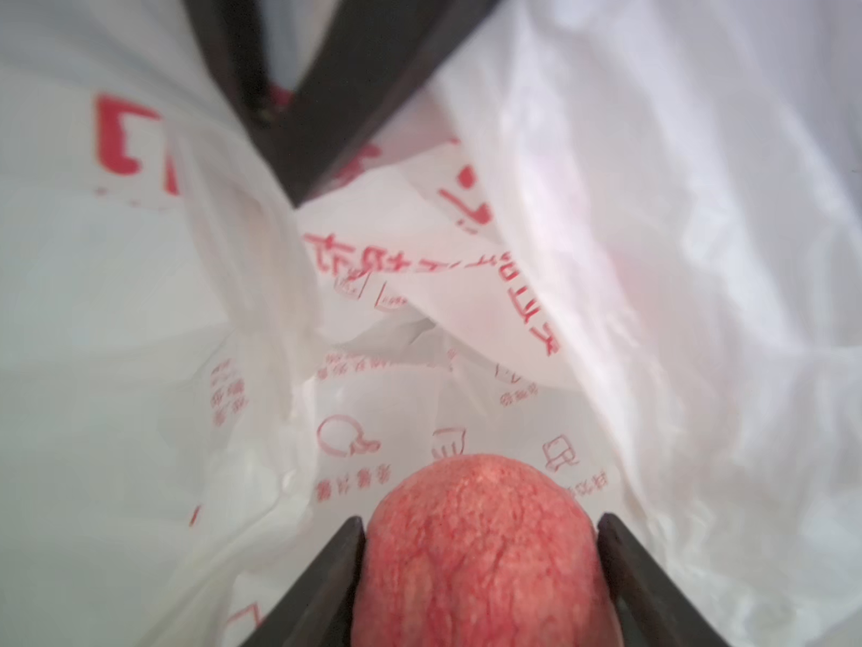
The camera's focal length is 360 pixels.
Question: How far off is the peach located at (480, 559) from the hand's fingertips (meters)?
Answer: roughly 0.025 metres

